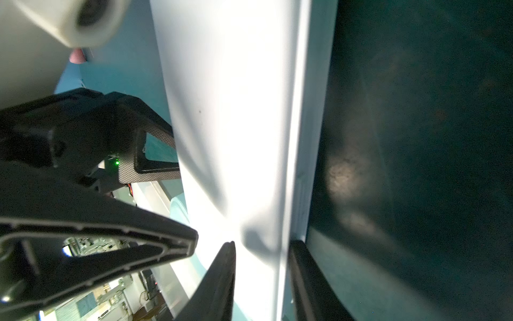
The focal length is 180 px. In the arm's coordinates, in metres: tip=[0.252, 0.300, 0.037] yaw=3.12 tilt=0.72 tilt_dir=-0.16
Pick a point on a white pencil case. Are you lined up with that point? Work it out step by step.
White pencil case: at (235, 110)
Where the gripper would land if it went straight down: (258, 254)
Error right in the picture: about -0.010 m
Error up in the picture: about 0.070 m
Picture right, in the arm's axes = (cos(yaw), sin(yaw)) = (cos(3.12), sin(3.12)) = (-1.000, 0.022)
Picture up, in the arm's axes = (-sin(yaw), cos(yaw)) = (-0.022, -1.000)
Move = error right * picture right + error up * picture up = -0.010 * (-1.000, 0.022) + 0.070 * (-0.022, -1.000) = (0.008, -0.070) m
Goal = tip + move = (0.252, 0.300) + (0.008, -0.070) = (0.260, 0.230) m
Length of the move = sqrt(0.008^2 + (-0.070)^2) = 0.070 m
Lined up (within 0.02 m)? 0.070 >= 0.02, so no
